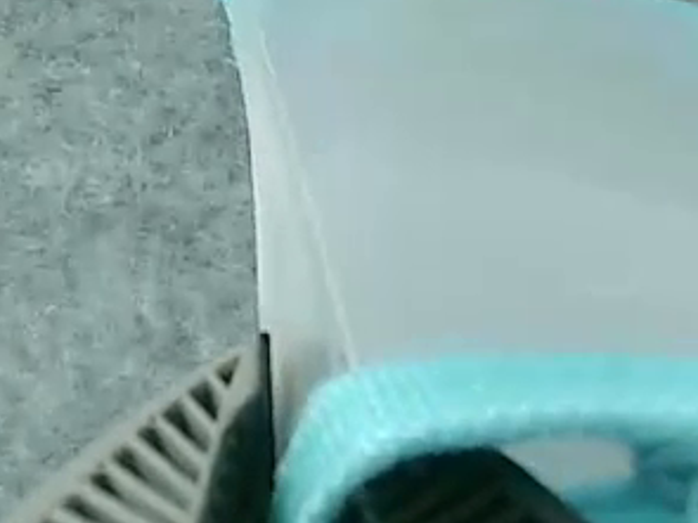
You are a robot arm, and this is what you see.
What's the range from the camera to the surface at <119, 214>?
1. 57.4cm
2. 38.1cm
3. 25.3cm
3

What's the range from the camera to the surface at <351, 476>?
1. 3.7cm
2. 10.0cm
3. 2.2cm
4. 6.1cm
2

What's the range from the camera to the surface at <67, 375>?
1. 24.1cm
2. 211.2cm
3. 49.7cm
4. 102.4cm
1

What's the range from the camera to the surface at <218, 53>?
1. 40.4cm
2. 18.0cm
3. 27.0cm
3

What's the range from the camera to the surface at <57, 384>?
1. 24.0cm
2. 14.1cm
1

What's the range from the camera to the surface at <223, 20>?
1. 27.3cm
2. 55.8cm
1

